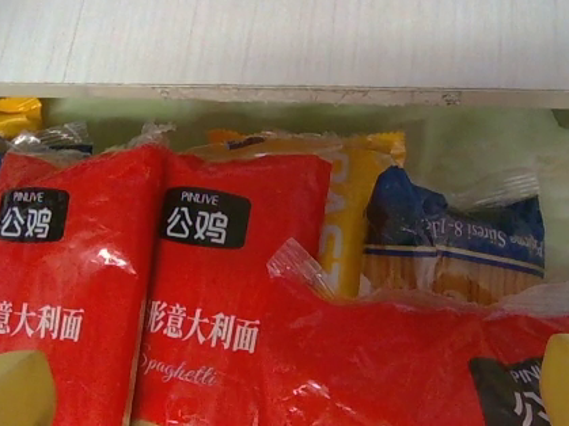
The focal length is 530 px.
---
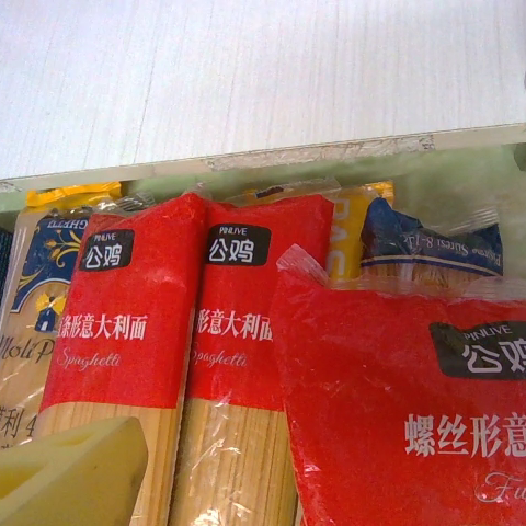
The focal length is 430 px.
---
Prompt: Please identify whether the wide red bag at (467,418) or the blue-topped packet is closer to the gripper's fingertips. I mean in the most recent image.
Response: wide red bag

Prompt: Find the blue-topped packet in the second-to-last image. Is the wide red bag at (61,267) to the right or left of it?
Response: left

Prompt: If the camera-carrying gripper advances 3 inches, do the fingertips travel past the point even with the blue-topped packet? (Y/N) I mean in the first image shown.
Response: N

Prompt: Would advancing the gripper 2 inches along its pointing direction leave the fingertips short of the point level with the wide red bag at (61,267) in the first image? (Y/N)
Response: Y

